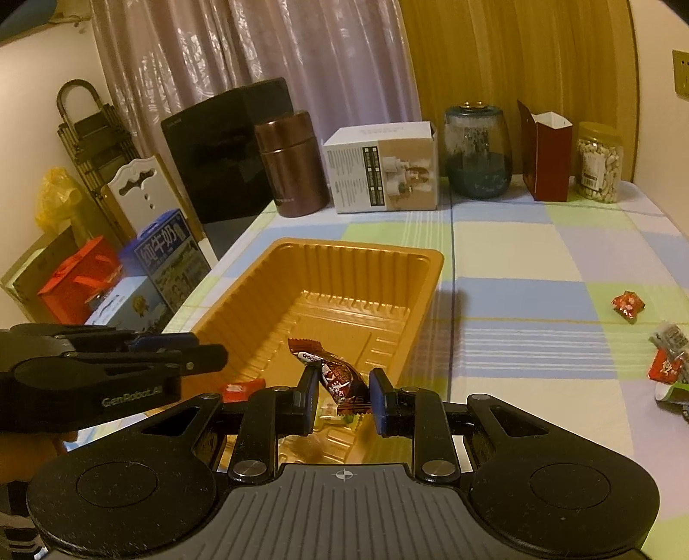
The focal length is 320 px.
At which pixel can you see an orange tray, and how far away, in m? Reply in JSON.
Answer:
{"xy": [412, 276], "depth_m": 0.340}

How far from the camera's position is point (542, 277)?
34.5cm

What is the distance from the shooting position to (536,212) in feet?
1.498

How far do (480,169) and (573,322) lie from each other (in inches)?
12.36

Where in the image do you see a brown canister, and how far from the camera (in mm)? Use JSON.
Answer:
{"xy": [292, 164], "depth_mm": 550}

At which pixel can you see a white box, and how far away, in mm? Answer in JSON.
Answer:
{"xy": [383, 167], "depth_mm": 498}

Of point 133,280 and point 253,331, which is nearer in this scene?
point 253,331

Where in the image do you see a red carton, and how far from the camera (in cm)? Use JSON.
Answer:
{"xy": [546, 160], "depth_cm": 42.4}

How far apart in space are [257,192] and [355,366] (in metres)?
0.701

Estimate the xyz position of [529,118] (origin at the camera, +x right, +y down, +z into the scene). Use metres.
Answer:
(0.316, -0.305, 0.416)

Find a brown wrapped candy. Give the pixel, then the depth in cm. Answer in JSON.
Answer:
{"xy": [339, 378], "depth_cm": 13.3}

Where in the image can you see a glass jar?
(476, 153)

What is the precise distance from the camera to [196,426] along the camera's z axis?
0.233 feet

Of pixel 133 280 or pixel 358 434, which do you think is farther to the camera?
pixel 133 280

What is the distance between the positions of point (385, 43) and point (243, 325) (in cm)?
137.0

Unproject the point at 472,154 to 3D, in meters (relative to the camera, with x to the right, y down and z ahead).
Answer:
(0.217, -0.241, 0.469)

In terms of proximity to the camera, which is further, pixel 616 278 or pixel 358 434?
pixel 616 278

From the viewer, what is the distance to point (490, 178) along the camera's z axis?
1.587ft

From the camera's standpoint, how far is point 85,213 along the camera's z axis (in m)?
1.392

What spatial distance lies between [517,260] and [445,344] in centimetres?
17.3

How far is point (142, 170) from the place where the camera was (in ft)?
3.810

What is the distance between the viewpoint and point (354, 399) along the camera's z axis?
127mm

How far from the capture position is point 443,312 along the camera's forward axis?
0.345 meters
